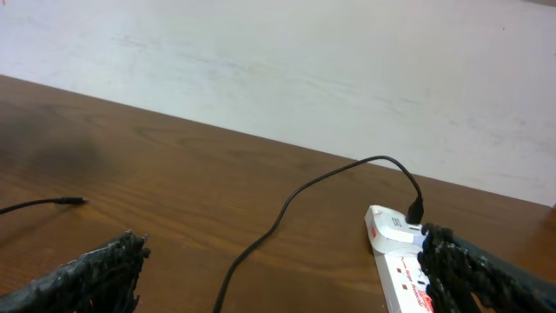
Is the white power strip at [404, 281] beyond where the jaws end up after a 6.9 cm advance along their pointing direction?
yes
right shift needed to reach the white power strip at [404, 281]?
yes
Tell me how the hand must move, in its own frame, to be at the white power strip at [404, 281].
13.8 cm to the right, 17.7 cm down, 14.7 cm forward
